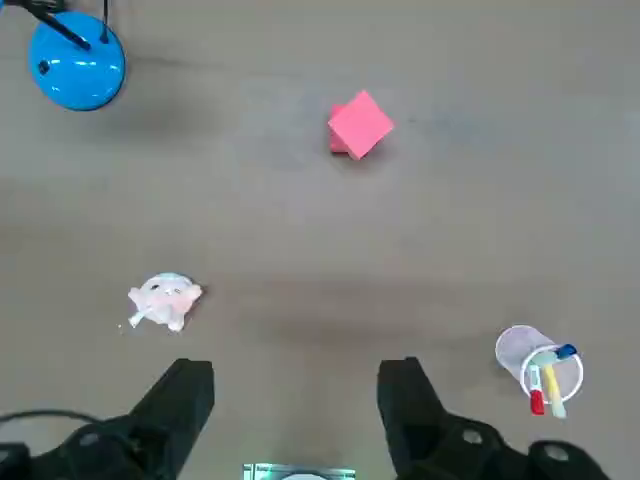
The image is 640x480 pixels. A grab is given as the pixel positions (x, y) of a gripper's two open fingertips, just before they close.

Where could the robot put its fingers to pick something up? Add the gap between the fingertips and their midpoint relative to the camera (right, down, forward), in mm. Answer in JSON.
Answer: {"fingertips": [[335, 149], [382, 107]], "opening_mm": 82, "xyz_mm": [47, -152, 510]}

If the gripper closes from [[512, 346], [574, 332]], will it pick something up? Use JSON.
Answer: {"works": false, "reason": "off_balance"}

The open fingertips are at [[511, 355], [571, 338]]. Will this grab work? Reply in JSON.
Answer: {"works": false, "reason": "off_balance"}

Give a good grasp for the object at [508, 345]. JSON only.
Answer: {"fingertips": [[520, 395], [583, 383]]}

